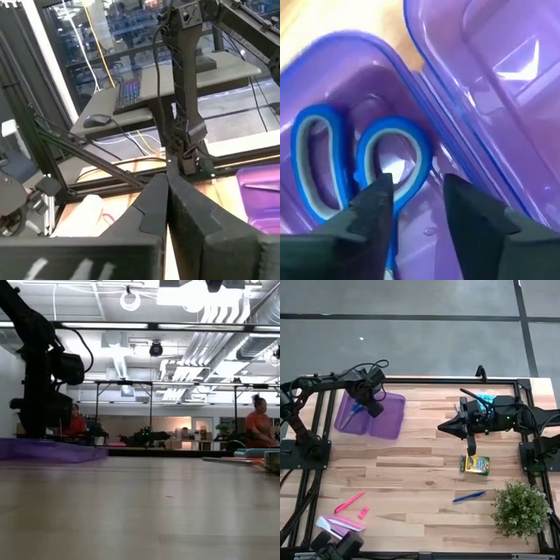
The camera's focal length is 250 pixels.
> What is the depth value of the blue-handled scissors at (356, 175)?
0.130 metres.
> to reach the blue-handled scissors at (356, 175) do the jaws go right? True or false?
False.
